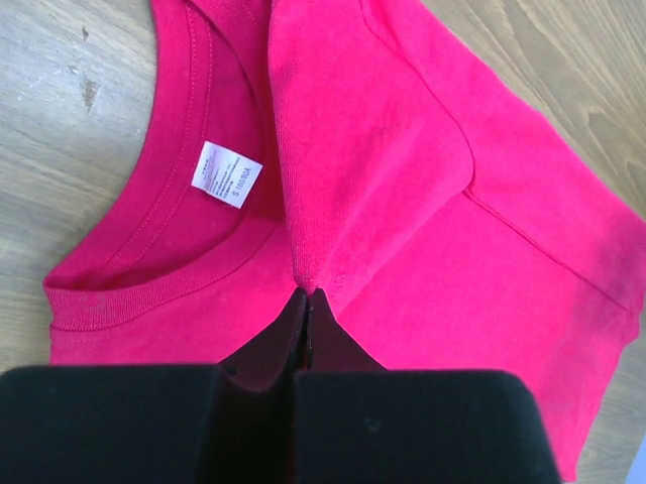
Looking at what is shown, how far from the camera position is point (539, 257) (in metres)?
0.399

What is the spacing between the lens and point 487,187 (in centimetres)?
33.0

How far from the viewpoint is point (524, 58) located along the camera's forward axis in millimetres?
326

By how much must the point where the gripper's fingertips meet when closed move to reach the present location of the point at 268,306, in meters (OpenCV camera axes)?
(-0.031, 0.021, 0.103)

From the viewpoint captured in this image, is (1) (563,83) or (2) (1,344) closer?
(2) (1,344)

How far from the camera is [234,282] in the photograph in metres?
0.236

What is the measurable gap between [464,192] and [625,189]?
285mm

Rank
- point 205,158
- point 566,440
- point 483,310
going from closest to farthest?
point 205,158
point 483,310
point 566,440

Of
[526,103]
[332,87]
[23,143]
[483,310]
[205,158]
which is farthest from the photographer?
[483,310]

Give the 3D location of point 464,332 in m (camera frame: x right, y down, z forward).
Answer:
(0.128, 0.078, 0.364)

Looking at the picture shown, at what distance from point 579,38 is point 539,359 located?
333 mm

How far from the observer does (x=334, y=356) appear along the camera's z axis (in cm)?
8.2

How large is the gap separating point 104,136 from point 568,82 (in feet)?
1.275

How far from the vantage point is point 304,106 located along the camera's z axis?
221 millimetres

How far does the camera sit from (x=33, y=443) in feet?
0.099

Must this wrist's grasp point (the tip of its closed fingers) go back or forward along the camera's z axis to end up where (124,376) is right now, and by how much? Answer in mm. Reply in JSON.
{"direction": "back", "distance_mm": 116}

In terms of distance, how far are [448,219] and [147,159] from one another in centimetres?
22.7

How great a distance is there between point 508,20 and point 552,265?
0.247m

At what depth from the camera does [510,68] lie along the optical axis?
320 millimetres

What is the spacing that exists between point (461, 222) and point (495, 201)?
0.040 m

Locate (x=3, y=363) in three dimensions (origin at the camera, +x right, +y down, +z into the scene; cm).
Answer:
(-15.5, 5.6, 18.8)

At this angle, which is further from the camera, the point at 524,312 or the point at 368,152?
the point at 524,312

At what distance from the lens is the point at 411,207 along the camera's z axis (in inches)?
10.81

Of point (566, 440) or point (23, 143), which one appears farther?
point (566, 440)

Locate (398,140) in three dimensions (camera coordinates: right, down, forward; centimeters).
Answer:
(4.8, -7.1, 26.1)

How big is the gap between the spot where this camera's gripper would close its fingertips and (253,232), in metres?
0.097

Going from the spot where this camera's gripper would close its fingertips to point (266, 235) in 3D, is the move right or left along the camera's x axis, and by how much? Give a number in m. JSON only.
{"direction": "left", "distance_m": 0.030}
